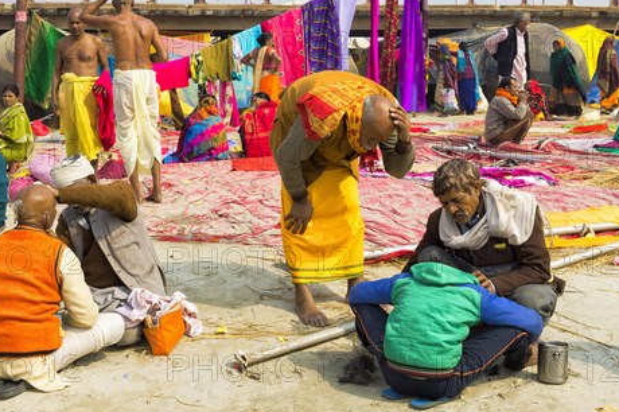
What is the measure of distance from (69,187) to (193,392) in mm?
1128

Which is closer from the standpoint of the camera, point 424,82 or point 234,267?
point 234,267

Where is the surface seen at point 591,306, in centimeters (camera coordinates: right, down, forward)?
(152, 54, 462)

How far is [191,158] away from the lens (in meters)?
9.40

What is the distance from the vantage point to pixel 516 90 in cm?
984

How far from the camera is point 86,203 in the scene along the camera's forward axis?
3964mm

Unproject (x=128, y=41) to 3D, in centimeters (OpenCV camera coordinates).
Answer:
(-146, -133, 682)

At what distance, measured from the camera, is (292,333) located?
14.1ft

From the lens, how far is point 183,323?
4153 mm

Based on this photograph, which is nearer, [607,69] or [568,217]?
[568,217]

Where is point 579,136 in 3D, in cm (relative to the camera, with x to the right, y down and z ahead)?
(378, -97, 1196)

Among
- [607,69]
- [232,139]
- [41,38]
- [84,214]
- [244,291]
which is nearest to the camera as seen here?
[84,214]

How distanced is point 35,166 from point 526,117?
546 centimetres

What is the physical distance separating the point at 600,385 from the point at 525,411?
0.47 metres

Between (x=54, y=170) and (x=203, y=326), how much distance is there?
109cm

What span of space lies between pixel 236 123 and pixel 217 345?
34.3 ft

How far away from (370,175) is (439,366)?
4.67 m

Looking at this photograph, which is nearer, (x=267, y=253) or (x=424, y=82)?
(x=267, y=253)

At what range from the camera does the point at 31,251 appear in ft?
11.8

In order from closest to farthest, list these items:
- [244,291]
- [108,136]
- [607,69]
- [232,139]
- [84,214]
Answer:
[84,214], [244,291], [108,136], [232,139], [607,69]

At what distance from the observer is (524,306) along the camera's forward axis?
3.76 metres

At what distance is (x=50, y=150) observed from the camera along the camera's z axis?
10.9 meters

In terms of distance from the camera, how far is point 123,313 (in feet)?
13.2
